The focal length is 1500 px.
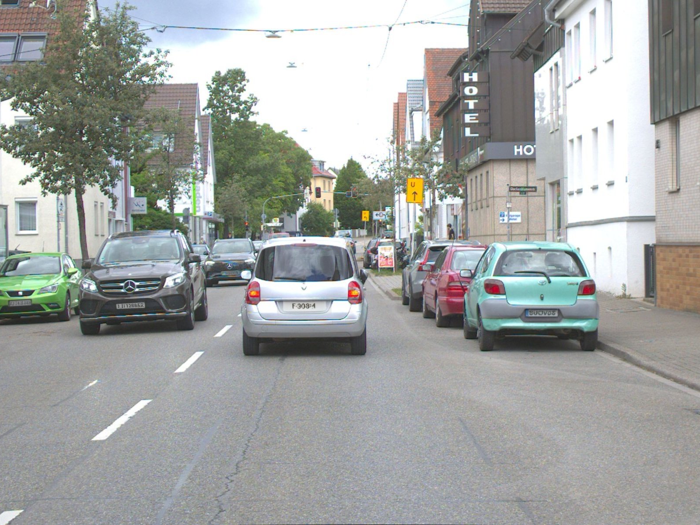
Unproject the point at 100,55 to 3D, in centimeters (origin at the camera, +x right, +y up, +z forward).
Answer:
(-641, 528, 3854)

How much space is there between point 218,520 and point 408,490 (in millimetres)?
1499

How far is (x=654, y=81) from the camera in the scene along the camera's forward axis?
31113 millimetres

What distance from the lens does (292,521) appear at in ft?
27.7

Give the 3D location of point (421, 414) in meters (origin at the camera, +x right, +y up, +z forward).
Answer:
(0.65, -1.38, 13.69)

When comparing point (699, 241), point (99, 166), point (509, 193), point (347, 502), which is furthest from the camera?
point (509, 193)

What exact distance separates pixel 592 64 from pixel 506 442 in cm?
2707

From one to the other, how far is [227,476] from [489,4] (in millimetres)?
52387

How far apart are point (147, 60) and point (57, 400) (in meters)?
25.1

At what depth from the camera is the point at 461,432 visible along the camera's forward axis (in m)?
12.3

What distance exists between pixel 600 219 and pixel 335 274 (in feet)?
60.2

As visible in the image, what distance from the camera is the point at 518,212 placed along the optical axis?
184ft

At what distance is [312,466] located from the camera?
34.4 ft

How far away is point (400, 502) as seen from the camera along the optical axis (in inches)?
355

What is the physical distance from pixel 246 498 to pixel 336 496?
1.80ft

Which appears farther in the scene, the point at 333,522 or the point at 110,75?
the point at 110,75

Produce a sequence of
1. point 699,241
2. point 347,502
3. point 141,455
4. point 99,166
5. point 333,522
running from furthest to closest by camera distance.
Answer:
point 99,166 > point 699,241 > point 141,455 > point 347,502 > point 333,522

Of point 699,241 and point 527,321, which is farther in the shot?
point 699,241

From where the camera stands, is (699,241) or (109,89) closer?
(699,241)

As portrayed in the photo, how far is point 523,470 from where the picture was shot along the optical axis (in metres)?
10.4

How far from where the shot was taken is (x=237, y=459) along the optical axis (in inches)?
419

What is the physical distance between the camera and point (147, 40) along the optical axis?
39.4 meters

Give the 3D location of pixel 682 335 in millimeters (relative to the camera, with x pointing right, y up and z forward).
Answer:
(4940, -1084, 22241)
